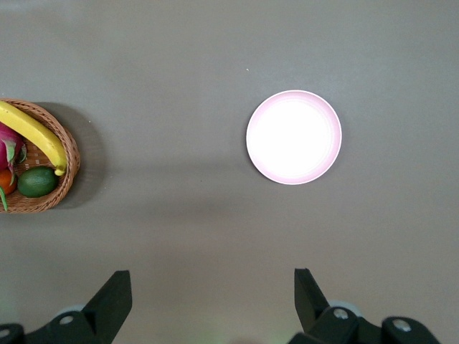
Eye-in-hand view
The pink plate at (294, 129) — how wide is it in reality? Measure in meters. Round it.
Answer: 0.20 meters
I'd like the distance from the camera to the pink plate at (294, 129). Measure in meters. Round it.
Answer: 0.59 meters
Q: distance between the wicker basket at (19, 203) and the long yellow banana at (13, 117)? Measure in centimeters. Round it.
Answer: 20 centimeters
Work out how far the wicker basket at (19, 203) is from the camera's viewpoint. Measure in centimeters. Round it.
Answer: 62 centimeters
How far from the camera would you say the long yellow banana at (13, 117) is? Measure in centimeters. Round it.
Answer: 55 centimeters
